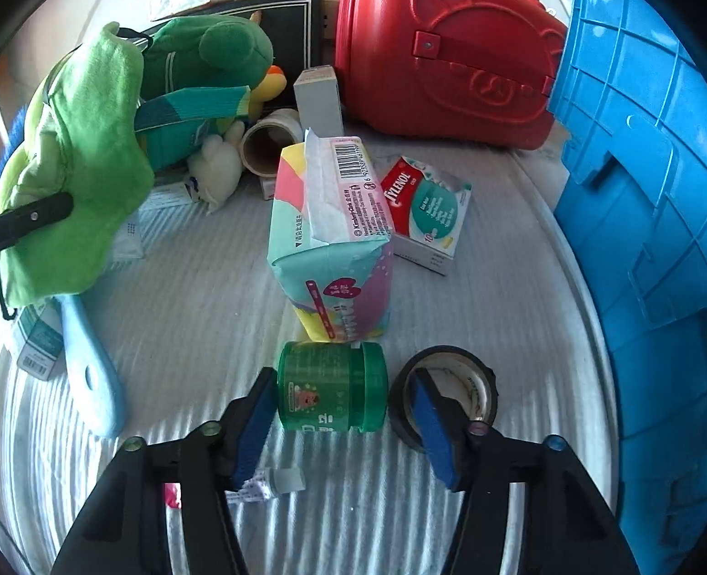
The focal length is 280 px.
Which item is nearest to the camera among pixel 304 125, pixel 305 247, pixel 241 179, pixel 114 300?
pixel 305 247

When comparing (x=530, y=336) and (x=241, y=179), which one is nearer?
(x=530, y=336)

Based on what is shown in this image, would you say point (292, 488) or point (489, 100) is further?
point (489, 100)

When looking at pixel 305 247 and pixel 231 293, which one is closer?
pixel 305 247

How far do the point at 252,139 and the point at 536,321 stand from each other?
0.811 feet

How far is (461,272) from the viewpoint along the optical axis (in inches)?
7.31

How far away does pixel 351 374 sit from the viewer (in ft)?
0.343

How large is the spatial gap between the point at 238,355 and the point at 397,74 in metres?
0.273

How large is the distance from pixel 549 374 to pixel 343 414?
5.55 inches

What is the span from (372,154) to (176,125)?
7.42 inches

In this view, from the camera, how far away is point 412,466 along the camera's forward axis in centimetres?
11.7

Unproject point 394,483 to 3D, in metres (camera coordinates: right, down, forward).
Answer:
(0.021, 0.094, 0.112)

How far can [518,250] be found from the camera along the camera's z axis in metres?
0.204

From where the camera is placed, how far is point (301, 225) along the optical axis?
91 mm

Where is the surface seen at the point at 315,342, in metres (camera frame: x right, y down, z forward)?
(-0.017, 0.024, 0.119)

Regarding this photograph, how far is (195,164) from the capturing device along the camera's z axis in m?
0.168

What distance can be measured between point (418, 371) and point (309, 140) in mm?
111

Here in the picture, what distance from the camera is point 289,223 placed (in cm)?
9.5

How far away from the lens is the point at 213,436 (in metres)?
0.067

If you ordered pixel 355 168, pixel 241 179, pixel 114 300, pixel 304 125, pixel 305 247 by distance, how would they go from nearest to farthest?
pixel 305 247, pixel 355 168, pixel 114 300, pixel 304 125, pixel 241 179

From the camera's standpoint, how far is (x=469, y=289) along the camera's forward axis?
178mm

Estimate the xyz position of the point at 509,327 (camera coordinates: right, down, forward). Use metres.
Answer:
(0.103, 0.025, 0.164)

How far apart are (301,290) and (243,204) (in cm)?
15.1
